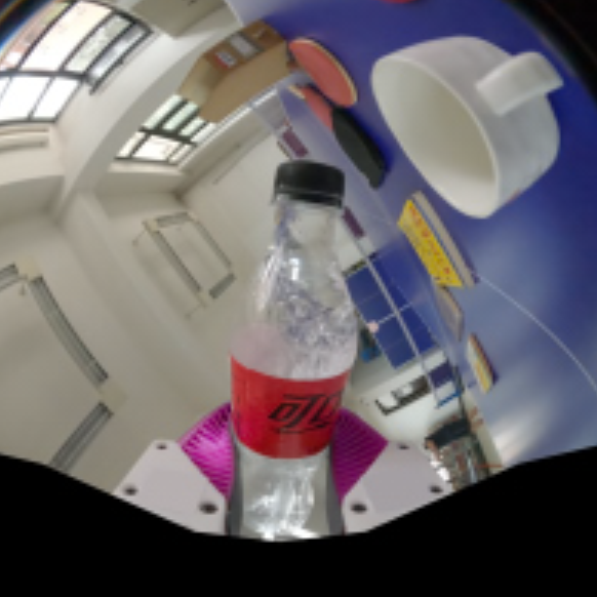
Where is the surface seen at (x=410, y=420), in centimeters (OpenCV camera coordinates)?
(414.8, 438.4, 845.3)

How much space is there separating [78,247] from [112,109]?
6.048ft

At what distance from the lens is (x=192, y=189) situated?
19.691ft

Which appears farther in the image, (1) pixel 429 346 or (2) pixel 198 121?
(1) pixel 429 346

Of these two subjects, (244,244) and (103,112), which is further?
(244,244)

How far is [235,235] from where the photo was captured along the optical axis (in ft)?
20.897

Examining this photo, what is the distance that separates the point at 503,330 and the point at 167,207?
250.22 inches

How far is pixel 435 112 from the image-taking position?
4.62 inches

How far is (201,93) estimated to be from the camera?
43.2 centimetres

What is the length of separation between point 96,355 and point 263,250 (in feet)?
15.478

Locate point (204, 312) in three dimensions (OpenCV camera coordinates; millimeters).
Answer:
(-1671, 248, 4613)

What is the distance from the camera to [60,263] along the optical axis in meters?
2.307

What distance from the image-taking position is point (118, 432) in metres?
2.074

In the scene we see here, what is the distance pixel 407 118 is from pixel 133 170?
4930 mm

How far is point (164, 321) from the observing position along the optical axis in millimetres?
2873

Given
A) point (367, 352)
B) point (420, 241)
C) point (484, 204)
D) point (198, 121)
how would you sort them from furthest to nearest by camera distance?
point (367, 352) → point (198, 121) → point (420, 241) → point (484, 204)

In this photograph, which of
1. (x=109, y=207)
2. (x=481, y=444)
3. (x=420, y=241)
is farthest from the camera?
(x=481, y=444)

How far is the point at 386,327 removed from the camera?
6.776 metres

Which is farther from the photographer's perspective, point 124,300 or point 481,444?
point 481,444

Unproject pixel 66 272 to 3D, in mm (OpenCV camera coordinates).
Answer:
(-2851, -325, 2366)

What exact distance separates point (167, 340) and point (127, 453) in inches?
57.81

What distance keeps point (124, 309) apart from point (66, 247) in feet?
4.124

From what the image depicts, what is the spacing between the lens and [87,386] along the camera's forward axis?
1.930 m
